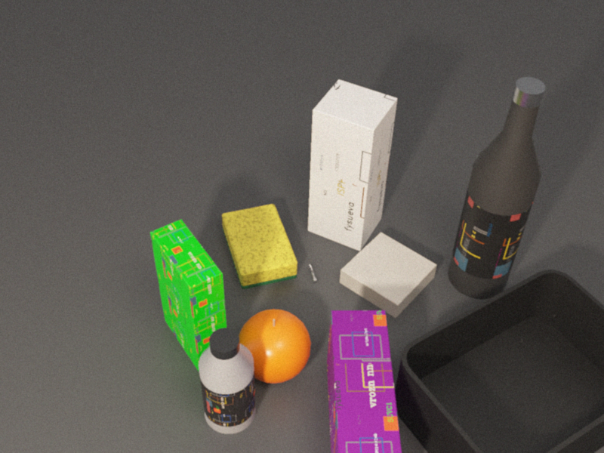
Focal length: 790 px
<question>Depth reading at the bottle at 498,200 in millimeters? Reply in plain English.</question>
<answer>Roughly 878 mm.</answer>
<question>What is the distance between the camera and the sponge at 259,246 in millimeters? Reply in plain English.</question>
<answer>Somewhere near 1013 mm.</answer>
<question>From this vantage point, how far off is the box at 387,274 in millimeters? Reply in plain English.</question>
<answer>Approximately 990 mm.</answer>
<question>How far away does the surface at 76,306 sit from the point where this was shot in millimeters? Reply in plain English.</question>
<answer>It's about 977 mm away.</answer>
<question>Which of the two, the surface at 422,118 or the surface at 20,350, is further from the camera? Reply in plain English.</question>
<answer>Farther: the surface at 422,118</answer>
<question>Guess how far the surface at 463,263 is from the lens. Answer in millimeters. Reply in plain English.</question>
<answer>Maybe 972 mm.</answer>
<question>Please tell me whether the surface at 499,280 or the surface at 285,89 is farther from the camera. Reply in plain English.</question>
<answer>The surface at 285,89, by depth.</answer>
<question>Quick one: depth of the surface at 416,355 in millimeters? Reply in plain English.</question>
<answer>862 mm or so.</answer>
